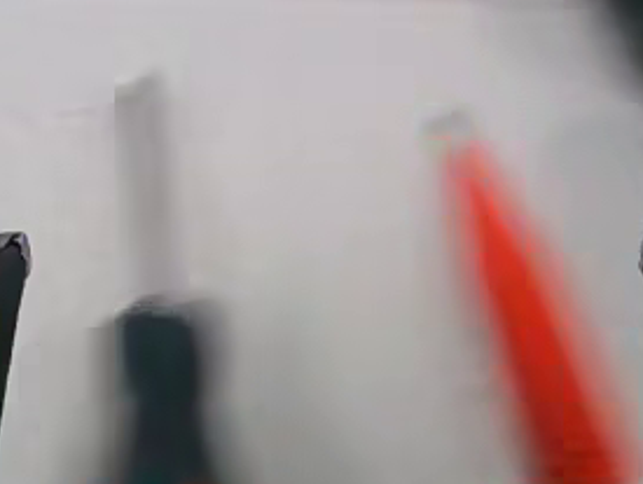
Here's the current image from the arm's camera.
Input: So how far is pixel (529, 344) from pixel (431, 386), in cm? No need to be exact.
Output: 2 cm
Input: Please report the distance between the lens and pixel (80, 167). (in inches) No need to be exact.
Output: 9 in
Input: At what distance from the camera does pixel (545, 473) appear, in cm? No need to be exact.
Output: 17 cm
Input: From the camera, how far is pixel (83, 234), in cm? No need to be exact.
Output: 21 cm
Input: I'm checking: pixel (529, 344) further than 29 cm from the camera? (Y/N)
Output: N
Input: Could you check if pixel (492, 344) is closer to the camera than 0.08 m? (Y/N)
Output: N
